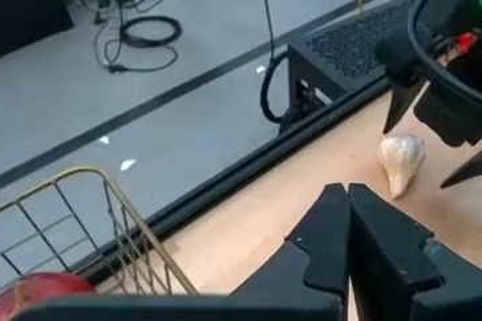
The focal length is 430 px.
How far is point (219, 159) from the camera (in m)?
1.589
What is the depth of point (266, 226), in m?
0.418
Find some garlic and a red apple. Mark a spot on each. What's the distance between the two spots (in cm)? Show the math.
Garlic: at (400, 150), depth ≈ 44.8 cm
Red apple: at (43, 285), depth ≈ 29.0 cm
Offset in the image plane ≈ 29.1 cm
Depth offset = 44.8 − 29.0 = 15.8 cm
Straight-line distance = √(offset in the image plane² + depth offset²) = √(29.1² + 15.8²) = 33.1 cm
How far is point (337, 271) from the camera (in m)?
0.065
